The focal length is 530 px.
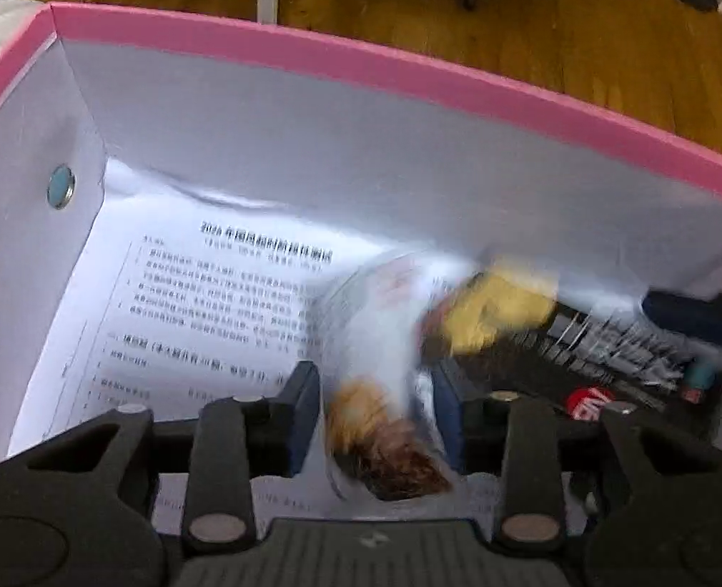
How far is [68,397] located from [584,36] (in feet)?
3.832

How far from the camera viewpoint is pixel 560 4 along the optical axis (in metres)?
1.024

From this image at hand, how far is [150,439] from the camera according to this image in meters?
0.087

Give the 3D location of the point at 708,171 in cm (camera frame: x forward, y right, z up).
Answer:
(14.7, 11.5, 3.8)

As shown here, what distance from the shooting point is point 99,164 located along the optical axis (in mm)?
213

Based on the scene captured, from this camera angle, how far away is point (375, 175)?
0.633ft

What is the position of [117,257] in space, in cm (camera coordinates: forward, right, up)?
(22.1, -10.9, 1.5)

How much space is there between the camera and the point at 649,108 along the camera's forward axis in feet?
3.079

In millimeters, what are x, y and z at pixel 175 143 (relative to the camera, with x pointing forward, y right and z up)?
(200, -75, 59)

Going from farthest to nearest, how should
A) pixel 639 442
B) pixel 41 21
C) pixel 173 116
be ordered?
1. pixel 173 116
2. pixel 41 21
3. pixel 639 442

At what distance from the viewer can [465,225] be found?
210mm

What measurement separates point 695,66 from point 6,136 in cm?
137.8

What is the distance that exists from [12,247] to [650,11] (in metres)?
1.448

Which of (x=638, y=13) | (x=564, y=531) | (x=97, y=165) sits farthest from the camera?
(x=638, y=13)

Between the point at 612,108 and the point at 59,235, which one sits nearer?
the point at 59,235

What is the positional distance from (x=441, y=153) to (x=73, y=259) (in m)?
0.165

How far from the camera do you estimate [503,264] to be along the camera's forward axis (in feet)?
0.759

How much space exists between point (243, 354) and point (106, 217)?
0.304 ft

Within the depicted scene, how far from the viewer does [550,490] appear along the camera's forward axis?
70 mm

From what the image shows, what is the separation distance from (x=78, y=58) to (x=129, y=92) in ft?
0.079

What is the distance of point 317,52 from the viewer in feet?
0.474

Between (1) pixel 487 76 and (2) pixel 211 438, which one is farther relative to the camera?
(1) pixel 487 76
